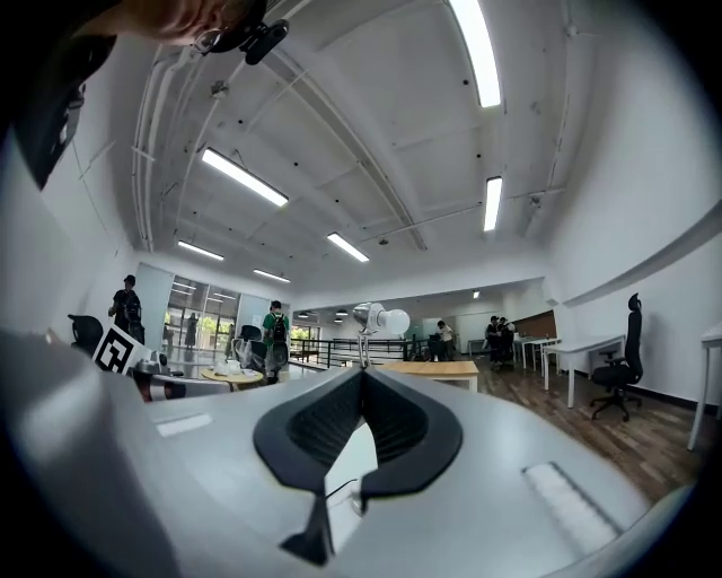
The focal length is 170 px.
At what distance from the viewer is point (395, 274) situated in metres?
4.510

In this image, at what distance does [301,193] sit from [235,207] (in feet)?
5.429

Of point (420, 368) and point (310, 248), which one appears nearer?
point (420, 368)

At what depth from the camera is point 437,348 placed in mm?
3684

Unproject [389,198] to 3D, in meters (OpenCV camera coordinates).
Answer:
(0.413, -1.474, 2.750)

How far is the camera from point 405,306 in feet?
19.074

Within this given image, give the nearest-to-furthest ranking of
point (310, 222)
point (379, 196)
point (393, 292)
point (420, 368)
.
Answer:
point (420, 368)
point (379, 196)
point (310, 222)
point (393, 292)

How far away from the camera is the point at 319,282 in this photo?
5.924 metres

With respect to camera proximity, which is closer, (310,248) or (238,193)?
(238,193)

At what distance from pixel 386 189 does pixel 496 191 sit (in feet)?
5.373

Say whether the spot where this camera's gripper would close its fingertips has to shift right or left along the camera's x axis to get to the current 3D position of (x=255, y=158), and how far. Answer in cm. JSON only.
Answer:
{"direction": "left", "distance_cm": 170.8}

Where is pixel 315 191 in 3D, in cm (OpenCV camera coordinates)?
(-91.6, -165.5, 277.8)

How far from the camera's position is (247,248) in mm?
4629

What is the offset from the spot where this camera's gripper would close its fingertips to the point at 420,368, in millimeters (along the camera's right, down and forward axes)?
(650, 965, 1728)

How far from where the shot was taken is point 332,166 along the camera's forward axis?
7.533ft

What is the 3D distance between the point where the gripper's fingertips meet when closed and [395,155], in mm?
2647

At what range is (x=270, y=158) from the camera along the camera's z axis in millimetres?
2052

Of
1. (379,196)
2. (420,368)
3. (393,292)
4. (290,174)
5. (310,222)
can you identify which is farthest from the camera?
(393,292)

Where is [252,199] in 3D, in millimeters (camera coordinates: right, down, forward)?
(-2288, -1682, 2826)

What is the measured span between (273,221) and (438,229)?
12.396ft

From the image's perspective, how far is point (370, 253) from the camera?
15.792ft

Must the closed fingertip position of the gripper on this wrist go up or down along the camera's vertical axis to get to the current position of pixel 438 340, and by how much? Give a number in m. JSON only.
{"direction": "down", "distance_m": 1.314}

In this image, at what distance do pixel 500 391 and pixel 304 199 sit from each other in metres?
5.063

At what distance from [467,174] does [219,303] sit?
21.948 feet

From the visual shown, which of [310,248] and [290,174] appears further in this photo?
[310,248]

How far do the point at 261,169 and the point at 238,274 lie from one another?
12.088ft

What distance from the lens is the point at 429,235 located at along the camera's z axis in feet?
12.277
